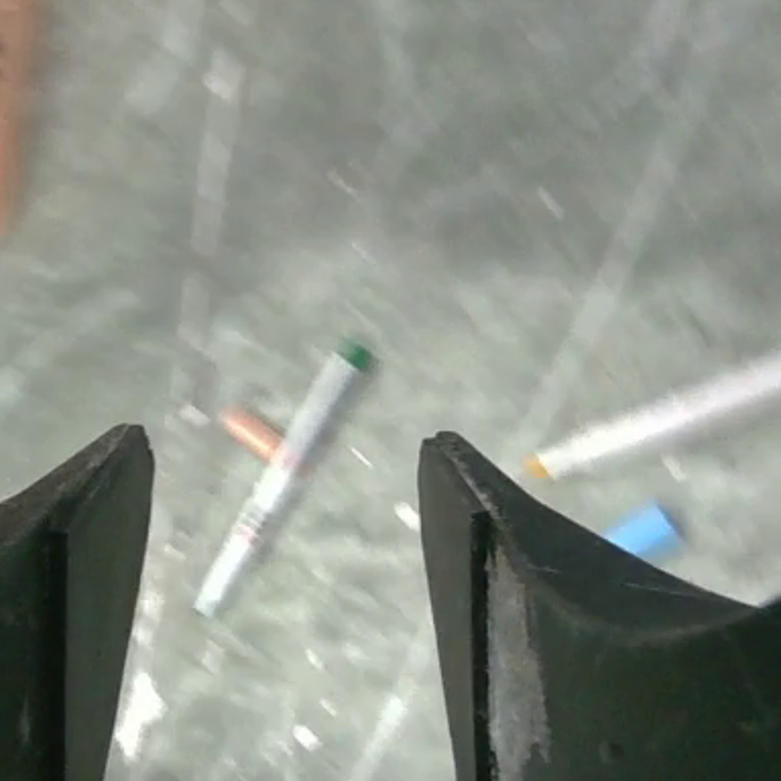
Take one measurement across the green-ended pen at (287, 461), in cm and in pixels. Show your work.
Real size ≈ 13.1 cm
Opposite edges: (197, 609), (360, 343)
Apparent size = √((360 - 197)² + (609 - 343)²) = 312 px
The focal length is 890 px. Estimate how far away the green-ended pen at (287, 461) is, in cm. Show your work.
Depth = focal length × real size / apparent size = 890 × 13.1 / 312 = 37.4 cm
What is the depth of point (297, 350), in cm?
37.6
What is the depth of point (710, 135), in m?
0.31
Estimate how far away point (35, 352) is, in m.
0.45
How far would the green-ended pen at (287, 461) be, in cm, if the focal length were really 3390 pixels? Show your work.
Depth = focal length × real size / apparent size = 3390 × 13.1 / 312 = 142.3 cm
